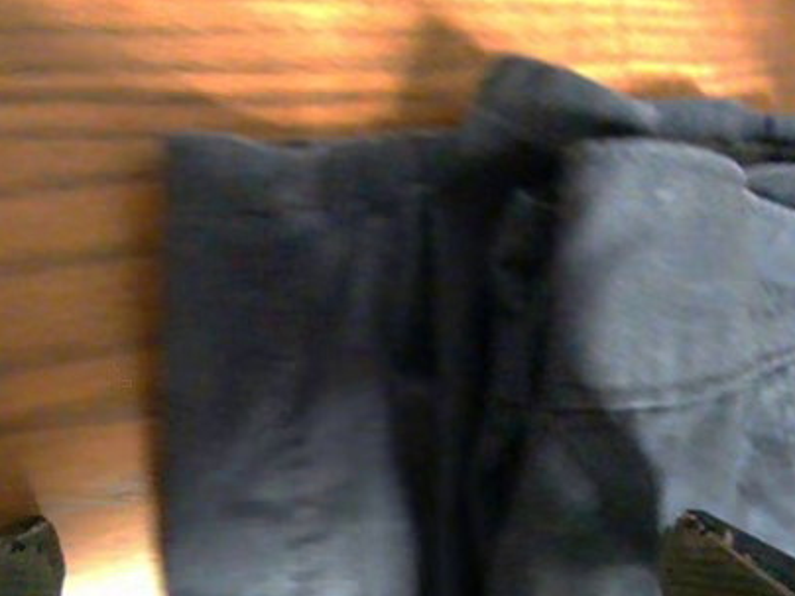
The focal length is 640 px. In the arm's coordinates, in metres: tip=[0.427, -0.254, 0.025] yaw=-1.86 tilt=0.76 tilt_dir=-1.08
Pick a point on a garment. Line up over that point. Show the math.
Garment: pixel (626, 244)
Going straight down, the gripper lands at: (280, 513)
Error right in the picture: about 0.056 m
Error up in the picture: about 0.051 m
Picture right, in the arm's axes = (cos(yaw), sin(yaw)) = (cos(-1.86), sin(-1.86)) = (-0.285, -0.958)
Picture up, in the arm's axes = (-sin(yaw), cos(yaw)) = (0.958, -0.285)
Move = error right * picture right + error up * picture up = 0.056 * (-0.285, -0.958) + 0.051 * (0.958, -0.285) = (0.033, -0.068) m
New position = tip + move = (0.427, -0.254) + (0.033, -0.068) = (0.460, -0.322) m
Distance to move = sqrt(0.033^2 + (-0.068)^2) = 0.076 m
Already lined up (within 0.02 m)? 0.076 >= 0.02, so no
